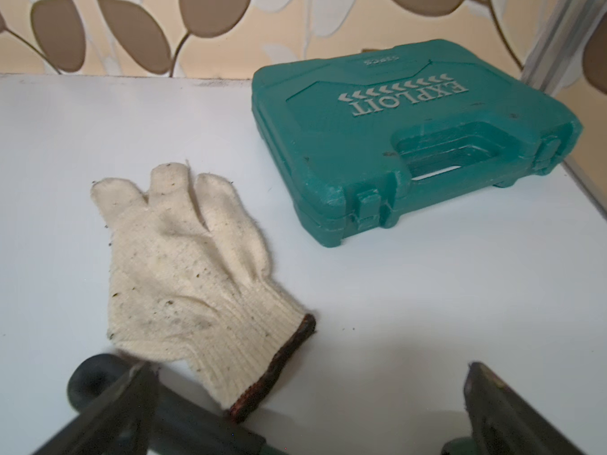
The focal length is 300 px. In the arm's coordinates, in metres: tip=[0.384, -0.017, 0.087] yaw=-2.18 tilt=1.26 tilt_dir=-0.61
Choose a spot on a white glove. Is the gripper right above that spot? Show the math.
White glove: pixel (188, 283)
Spot straight below the gripper: (306, 439)
Gap right in the image: about -0.076 m
Gap up in the image: about 0.075 m
Image right, in the arm's axes = (cos(yaw), sin(yaw)) = (cos(-2.18), sin(-2.18)) = (-0.572, -0.820)
Image up, in the arm's axes = (-sin(yaw), cos(yaw)) = (0.820, -0.572)
Move = gap right * image right + gap up * image up = -0.076 * (-0.572, -0.820) + 0.075 * (0.820, -0.572) = (0.105, 0.019) m
Target = tip + move = (0.384, -0.017) + (0.105, 0.019) = (0.489, 0.002) m
Distance to move = sqrt(0.105^2 + 0.019^2) = 0.107 m
Lined up (within 0.02 m)? 0.107 >= 0.02, so no
